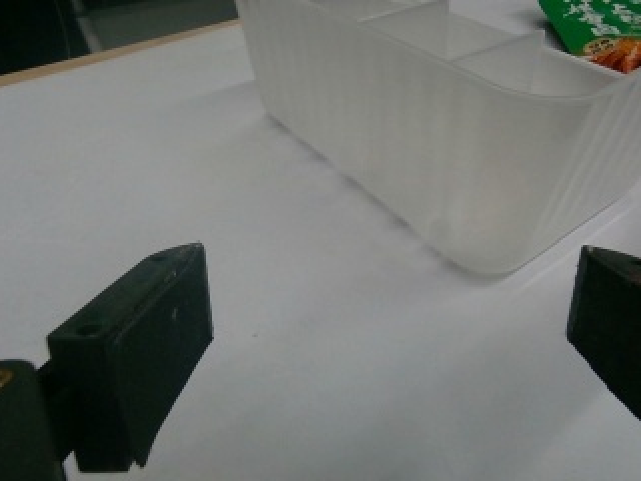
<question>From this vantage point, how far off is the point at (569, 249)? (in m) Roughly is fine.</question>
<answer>0.21 metres</answer>
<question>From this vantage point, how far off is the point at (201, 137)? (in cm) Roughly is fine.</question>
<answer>30 centimetres</answer>
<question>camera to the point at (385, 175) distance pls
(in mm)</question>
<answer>215 millimetres</answer>
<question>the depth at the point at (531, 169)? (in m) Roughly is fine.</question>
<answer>0.14 metres</answer>
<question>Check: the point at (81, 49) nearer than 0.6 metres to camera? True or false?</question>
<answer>false</answer>
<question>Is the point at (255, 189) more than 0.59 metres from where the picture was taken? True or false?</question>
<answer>false</answer>
